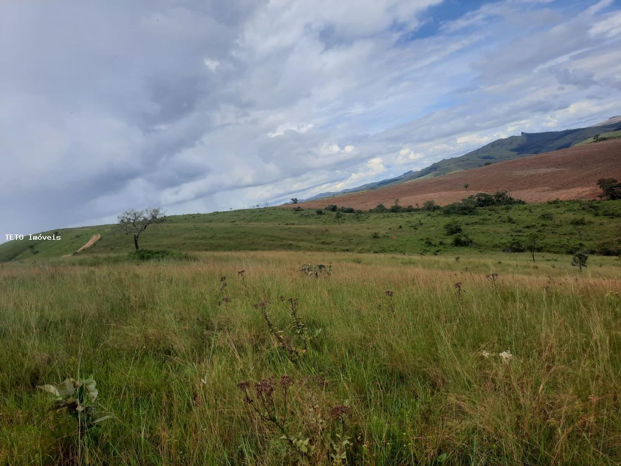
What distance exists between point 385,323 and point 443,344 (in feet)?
2.75

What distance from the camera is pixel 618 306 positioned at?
418cm

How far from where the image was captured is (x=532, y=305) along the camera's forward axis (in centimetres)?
445

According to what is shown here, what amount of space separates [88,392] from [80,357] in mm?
1329

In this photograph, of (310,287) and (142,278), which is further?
(142,278)

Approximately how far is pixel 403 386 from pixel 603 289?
5.23 m

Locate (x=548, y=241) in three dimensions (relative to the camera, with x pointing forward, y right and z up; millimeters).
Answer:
(36625, 29623, -997)

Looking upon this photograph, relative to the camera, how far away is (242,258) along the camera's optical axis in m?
20.3

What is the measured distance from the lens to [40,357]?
3.15 m

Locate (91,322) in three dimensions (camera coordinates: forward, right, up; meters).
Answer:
(4.41, -3.28, -1.34)

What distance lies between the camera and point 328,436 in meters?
1.83

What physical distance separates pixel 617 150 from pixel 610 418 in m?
105

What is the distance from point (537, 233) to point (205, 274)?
147ft

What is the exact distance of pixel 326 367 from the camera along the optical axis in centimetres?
292

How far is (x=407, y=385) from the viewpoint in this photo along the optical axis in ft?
8.63

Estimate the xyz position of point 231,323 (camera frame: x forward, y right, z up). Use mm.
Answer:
(4059, -1094, -1251)

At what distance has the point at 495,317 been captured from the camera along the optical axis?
12.8 ft

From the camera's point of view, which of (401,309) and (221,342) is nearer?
(221,342)

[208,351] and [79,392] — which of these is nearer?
[79,392]

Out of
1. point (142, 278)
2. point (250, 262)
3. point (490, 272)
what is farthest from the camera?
point (490, 272)

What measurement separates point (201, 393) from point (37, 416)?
1.20 m

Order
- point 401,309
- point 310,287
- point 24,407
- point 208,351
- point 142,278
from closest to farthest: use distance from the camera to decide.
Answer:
point 24,407 < point 208,351 < point 401,309 < point 310,287 < point 142,278

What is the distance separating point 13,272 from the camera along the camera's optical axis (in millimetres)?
10945
